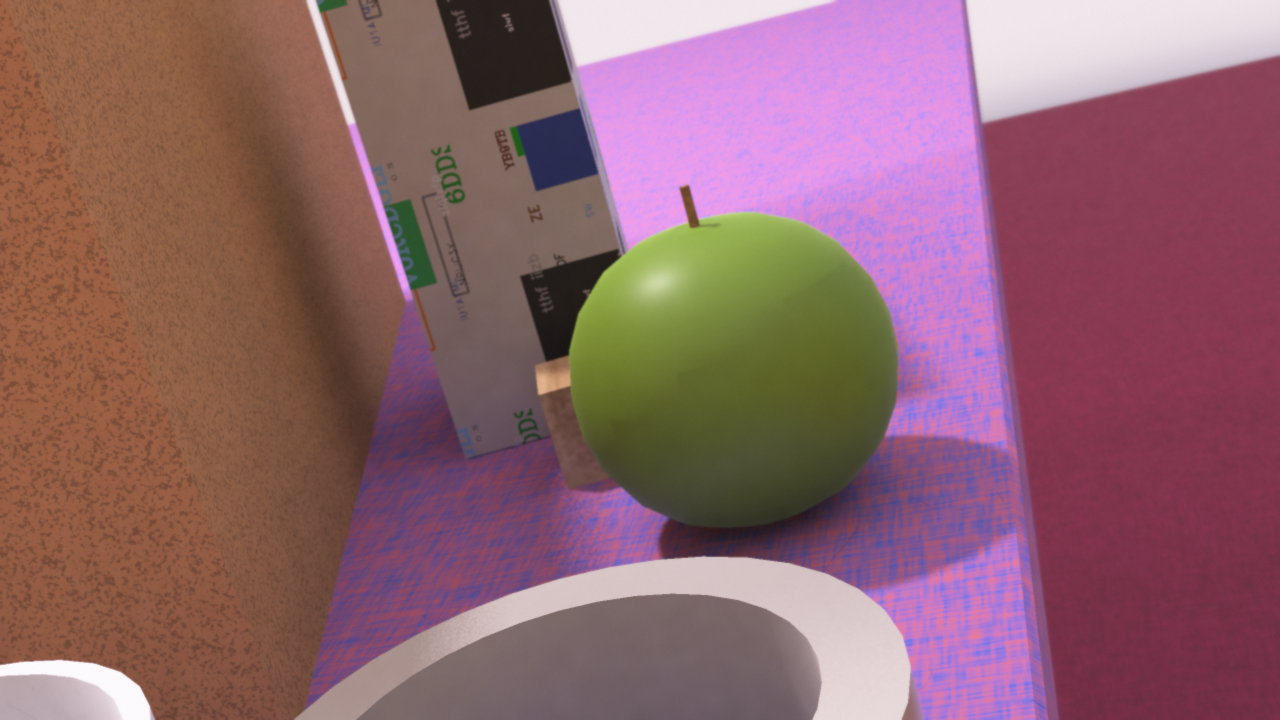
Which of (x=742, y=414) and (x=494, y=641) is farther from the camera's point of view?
(x=742, y=414)

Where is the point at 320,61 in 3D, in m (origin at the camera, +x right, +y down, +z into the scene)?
(-0.137, -0.128, 0.673)

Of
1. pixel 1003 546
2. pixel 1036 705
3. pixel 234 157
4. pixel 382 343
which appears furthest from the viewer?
pixel 382 343

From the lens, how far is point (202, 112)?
42.7 cm

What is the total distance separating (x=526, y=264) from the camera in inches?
18.64

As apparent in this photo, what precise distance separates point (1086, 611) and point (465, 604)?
1.680 m

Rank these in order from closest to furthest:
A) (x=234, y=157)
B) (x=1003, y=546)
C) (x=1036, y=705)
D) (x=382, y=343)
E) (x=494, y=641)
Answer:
(x=494, y=641)
(x=1036, y=705)
(x=1003, y=546)
(x=234, y=157)
(x=382, y=343)

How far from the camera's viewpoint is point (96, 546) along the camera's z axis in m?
0.326

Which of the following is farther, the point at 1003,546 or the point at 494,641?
the point at 1003,546

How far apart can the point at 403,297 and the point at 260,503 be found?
1.164 feet

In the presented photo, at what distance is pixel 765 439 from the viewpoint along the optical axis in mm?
349

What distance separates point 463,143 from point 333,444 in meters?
0.099

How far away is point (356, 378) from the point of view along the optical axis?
543mm

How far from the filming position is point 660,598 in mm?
255

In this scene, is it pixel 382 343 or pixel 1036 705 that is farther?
pixel 382 343

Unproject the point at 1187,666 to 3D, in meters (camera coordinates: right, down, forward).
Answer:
(0.620, 0.347, 1.770)

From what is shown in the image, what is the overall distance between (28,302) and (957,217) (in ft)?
1.263

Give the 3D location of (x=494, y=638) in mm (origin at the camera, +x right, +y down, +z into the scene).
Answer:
(-24, 46, 258)

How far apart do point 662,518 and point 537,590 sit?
0.140 meters

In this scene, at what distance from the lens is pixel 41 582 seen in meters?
0.327

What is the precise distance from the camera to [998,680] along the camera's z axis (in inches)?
11.53

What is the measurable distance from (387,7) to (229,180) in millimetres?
68

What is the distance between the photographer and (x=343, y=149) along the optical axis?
0.666m
